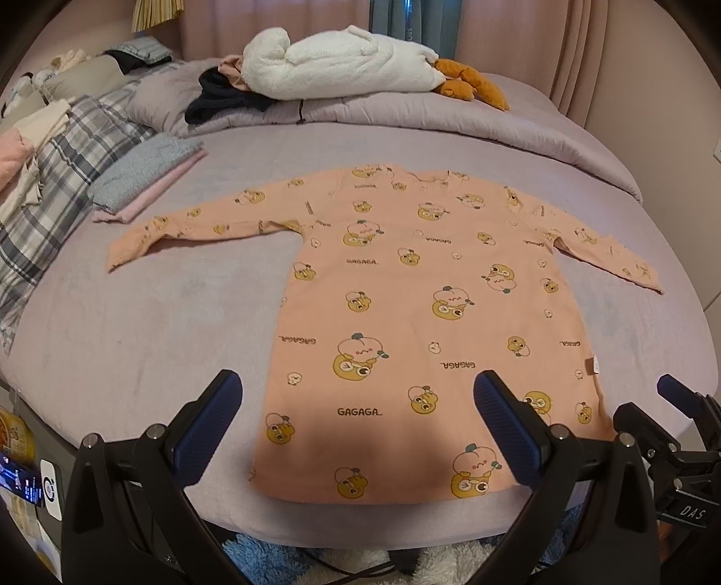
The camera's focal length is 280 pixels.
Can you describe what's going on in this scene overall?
A peach long-sleeved garment printed with cartoon characters is spread flat on a bed with a pale lavender cover, and two dark gripper jaws reach in from the bottom. Around it are a rolled-up duvet, a fluffy white item, an orange plush and some plaid and folded fabrics. Pinkish curtains hang behind the bed.
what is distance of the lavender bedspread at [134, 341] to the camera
about 10.3 inches
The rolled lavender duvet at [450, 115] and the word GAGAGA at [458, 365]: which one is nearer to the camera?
the word GAGAGA
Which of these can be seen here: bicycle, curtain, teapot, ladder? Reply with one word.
Curtain
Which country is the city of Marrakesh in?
Morocco
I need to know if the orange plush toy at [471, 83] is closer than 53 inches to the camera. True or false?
true
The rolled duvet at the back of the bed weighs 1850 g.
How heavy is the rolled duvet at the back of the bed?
1850 g
